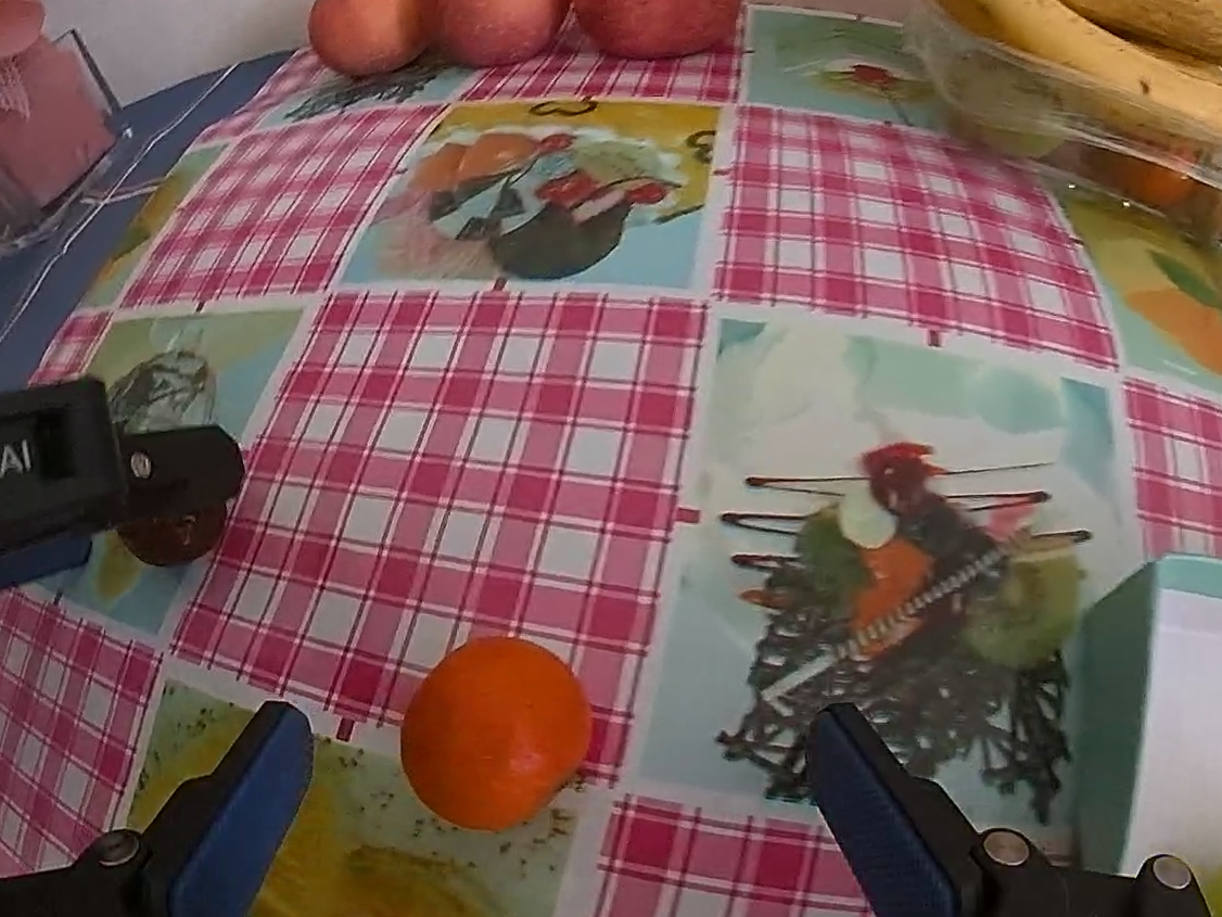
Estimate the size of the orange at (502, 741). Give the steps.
True span ~ 3.0 cm
Endpoints: (432, 671), (556, 795)
Span in pixels = sqrt((556 - 432)**2 + (795 - 671)**2) = 175 px
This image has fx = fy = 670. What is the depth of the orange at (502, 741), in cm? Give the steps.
Distance from the camera = focal length * true span / span in pixels = 670 * 3.0 / 175 = 11.5 cm
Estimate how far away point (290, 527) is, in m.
0.167
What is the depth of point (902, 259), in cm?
16.3
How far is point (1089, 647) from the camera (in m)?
0.111
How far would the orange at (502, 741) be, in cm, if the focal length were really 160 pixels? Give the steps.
Distance from the camera = focal length * true span / span in pixels = 160 * 3.0 / 175 = 2.7 cm
